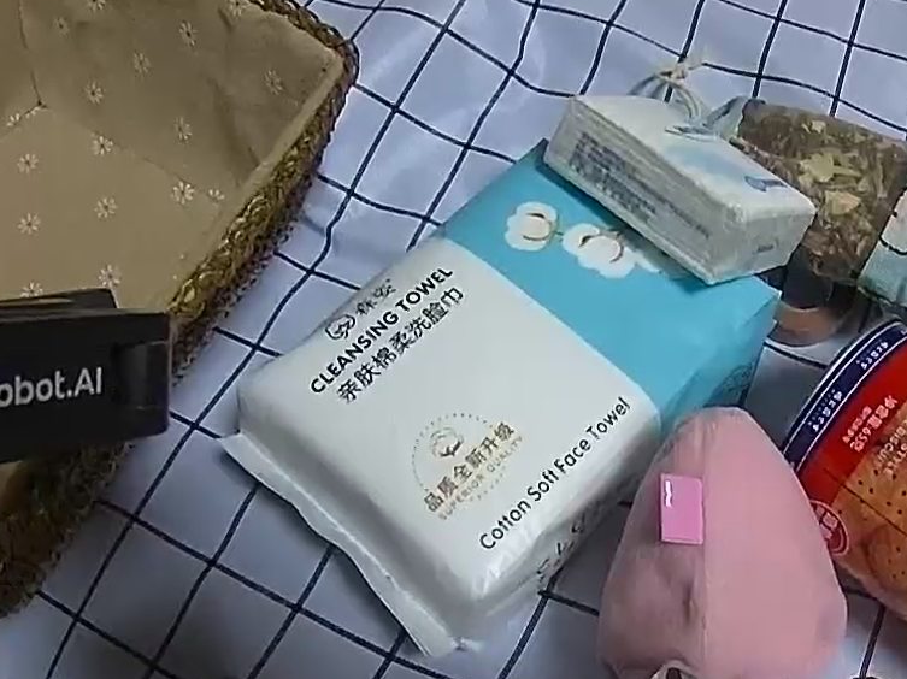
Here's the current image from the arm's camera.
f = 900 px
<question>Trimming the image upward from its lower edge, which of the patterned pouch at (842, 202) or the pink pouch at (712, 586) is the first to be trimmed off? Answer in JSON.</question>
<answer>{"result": "the pink pouch"}</answer>
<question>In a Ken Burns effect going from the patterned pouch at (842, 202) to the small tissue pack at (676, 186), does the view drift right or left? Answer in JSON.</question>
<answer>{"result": "left"}</answer>
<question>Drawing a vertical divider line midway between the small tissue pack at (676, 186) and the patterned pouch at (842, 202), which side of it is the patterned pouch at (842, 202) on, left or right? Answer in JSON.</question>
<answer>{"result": "right"}</answer>
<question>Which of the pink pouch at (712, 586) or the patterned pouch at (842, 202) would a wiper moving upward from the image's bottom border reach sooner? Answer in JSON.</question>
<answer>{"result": "the pink pouch"}</answer>
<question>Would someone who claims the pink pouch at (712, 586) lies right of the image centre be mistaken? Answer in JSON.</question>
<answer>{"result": "no"}</answer>
